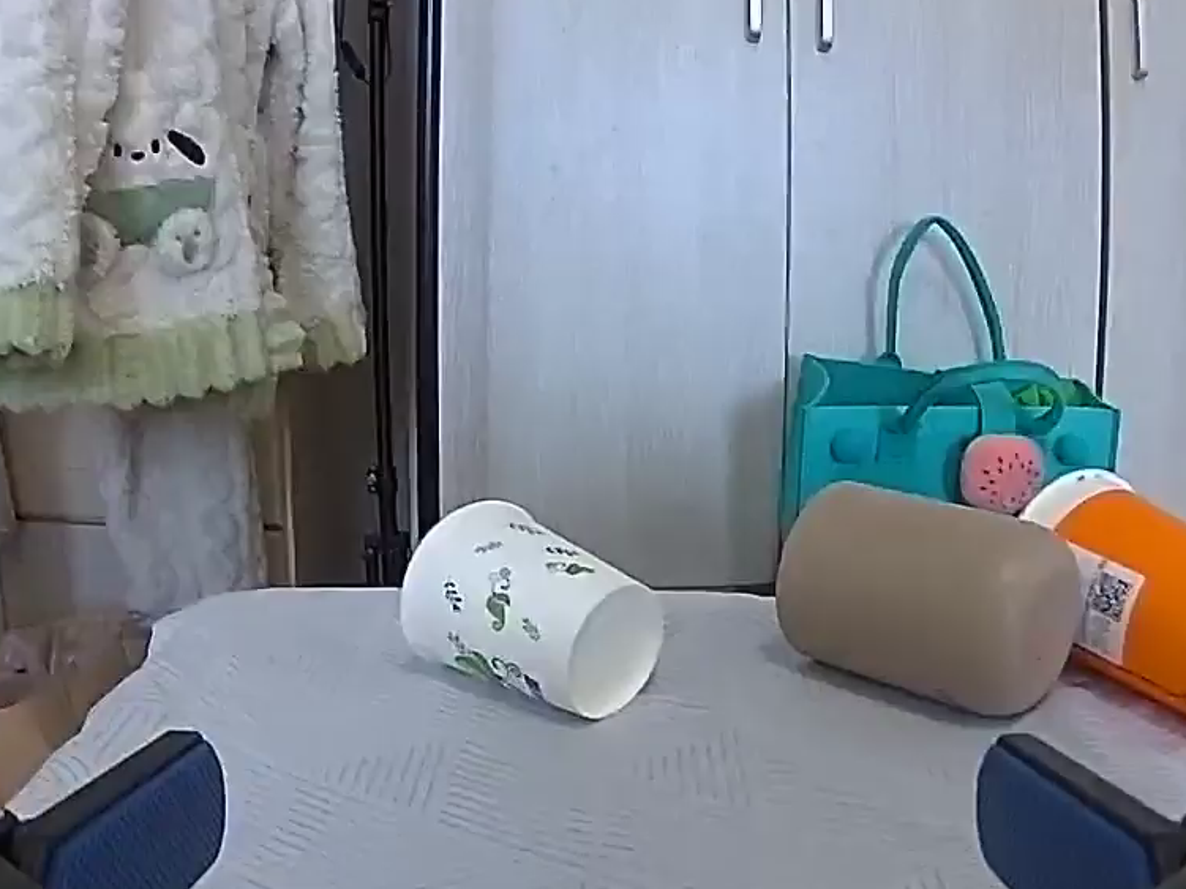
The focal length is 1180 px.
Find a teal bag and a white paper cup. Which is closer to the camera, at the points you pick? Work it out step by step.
Teal bag: pixel (885, 423), depth ≈ 95.6 cm
White paper cup: pixel (498, 600), depth ≈ 41.9 cm
Depths: 41.9 < 95.6
Answer: white paper cup
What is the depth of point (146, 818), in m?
0.118
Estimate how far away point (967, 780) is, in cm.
36.6
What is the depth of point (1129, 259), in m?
1.142
